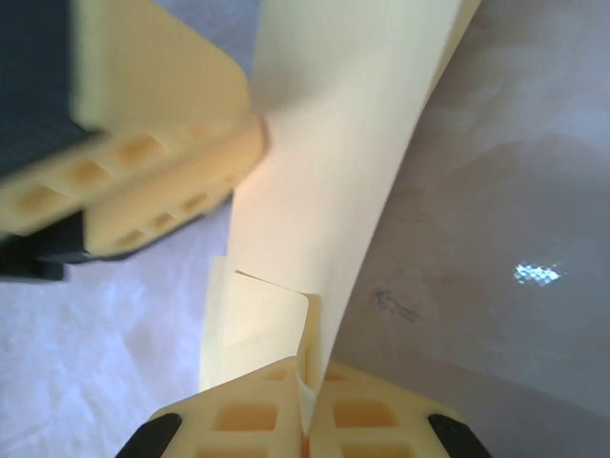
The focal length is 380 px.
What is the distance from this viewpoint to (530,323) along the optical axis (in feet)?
0.26

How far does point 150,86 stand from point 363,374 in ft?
0.22

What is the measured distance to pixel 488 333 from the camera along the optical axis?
0.09m

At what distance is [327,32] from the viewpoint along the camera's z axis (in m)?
0.12

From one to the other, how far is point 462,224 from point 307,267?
0.05 meters

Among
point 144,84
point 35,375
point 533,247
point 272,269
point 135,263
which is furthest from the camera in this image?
point 35,375

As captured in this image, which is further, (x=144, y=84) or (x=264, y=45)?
(x=264, y=45)

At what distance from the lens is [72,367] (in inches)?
8.66

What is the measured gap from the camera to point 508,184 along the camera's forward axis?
8.5 cm

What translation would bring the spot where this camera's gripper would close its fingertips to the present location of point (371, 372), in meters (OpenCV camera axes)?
(0.017, 0.002, 0.008)

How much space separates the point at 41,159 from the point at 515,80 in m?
0.10

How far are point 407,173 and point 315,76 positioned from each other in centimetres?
4.8

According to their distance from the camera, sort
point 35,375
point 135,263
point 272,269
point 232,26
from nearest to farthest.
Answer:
point 272,269 → point 232,26 → point 135,263 → point 35,375

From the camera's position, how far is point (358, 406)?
0.231ft

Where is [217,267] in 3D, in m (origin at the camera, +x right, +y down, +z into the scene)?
(-0.034, 0.013, 0.145)

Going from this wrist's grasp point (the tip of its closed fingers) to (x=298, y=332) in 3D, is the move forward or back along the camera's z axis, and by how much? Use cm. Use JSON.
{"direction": "forward", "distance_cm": 2.4}

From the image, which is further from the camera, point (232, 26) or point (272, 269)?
point (232, 26)

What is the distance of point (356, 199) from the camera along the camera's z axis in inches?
4.32

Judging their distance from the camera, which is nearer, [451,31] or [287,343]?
[451,31]

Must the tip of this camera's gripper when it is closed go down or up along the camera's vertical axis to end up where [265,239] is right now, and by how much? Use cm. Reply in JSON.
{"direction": "up", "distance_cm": 3.3}

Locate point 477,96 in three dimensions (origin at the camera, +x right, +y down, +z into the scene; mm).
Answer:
(42, -33, 90)

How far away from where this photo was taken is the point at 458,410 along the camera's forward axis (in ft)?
0.28

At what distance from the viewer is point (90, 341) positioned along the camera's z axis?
20.9 cm

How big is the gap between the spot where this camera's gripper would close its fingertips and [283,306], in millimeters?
32

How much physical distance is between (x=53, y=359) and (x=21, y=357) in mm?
62

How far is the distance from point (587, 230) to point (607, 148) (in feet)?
0.06

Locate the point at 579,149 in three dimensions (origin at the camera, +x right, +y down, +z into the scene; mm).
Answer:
(57, -17, 77)
